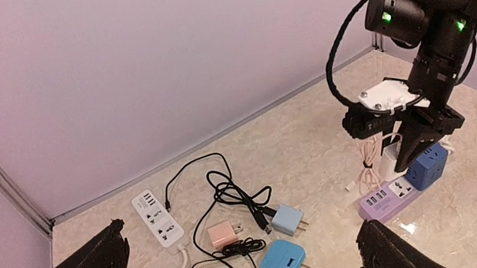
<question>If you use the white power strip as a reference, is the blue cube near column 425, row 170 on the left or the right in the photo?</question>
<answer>right</answer>
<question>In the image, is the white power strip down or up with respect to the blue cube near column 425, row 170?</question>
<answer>down</answer>
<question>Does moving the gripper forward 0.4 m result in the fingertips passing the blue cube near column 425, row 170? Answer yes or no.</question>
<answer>Yes</answer>
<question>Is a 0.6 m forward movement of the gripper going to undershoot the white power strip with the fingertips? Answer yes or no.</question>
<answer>No</answer>
